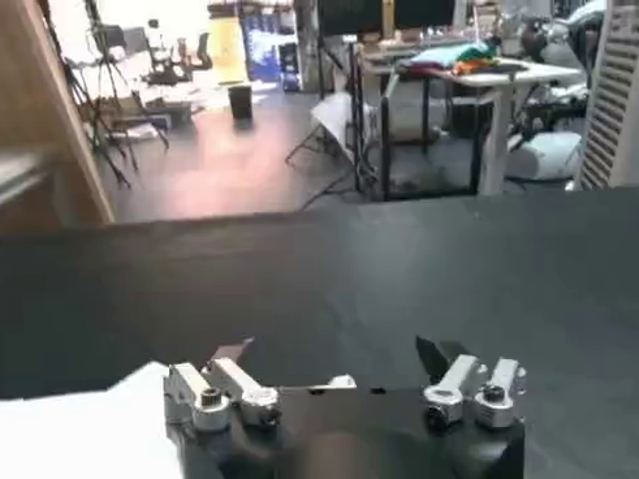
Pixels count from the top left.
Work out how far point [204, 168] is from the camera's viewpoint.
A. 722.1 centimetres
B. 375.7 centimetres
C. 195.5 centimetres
B
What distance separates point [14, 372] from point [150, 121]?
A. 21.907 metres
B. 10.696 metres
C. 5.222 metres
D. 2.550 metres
C
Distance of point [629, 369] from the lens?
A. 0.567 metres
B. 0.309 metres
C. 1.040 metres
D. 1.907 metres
B
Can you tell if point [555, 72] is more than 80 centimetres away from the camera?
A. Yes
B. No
A
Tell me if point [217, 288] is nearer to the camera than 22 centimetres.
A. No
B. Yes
A
